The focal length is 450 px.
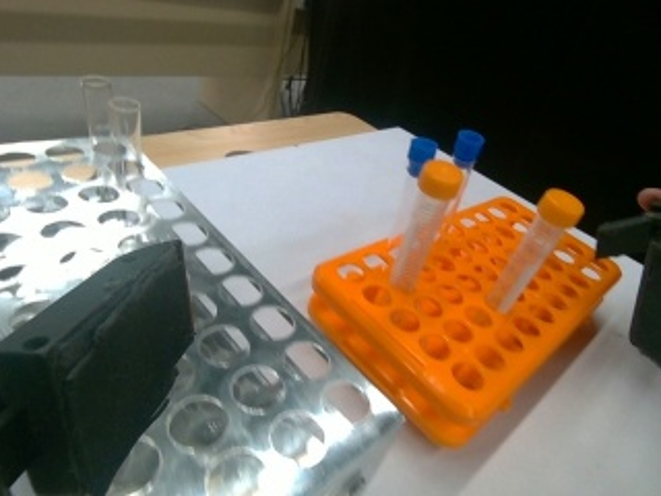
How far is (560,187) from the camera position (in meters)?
1.08

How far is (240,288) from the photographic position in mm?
204

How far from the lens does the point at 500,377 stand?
0.747 ft

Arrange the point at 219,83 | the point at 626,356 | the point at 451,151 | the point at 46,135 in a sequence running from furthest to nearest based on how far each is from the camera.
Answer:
the point at 219,83, the point at 46,135, the point at 451,151, the point at 626,356

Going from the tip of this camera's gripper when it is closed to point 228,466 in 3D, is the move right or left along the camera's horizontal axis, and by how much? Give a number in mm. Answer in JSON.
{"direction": "left", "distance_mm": 49}

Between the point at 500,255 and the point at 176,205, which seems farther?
the point at 500,255

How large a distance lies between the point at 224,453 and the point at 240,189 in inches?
11.78

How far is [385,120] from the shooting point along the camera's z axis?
1.46 meters

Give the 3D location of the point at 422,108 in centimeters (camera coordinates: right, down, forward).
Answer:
(28.1, -42.3, 134.3)

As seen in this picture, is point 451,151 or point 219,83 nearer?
point 451,151

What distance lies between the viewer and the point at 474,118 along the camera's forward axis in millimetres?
1220

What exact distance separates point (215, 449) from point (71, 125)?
1.97 metres

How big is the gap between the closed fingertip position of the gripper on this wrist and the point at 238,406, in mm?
85

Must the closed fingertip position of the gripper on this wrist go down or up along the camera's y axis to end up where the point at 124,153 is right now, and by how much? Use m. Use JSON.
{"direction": "up", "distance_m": 0.056}

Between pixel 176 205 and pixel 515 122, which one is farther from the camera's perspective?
pixel 515 122

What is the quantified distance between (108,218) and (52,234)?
0.03m

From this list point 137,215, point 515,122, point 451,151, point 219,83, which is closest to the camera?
point 137,215

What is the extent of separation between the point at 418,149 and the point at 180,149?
31.7 cm

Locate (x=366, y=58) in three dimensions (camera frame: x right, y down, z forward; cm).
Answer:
(11.9, -60.7, 143.2)

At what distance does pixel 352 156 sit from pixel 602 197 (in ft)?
2.57

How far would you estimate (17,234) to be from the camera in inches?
7.92

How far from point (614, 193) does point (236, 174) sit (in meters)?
0.93

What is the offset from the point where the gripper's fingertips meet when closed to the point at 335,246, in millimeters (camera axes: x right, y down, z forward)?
(-13, -3, 262)

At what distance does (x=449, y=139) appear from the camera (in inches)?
50.94

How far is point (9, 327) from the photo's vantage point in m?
0.16

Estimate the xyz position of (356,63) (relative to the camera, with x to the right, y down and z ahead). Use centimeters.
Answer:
(8.5, -59.4, 143.4)

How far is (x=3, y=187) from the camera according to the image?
225 millimetres
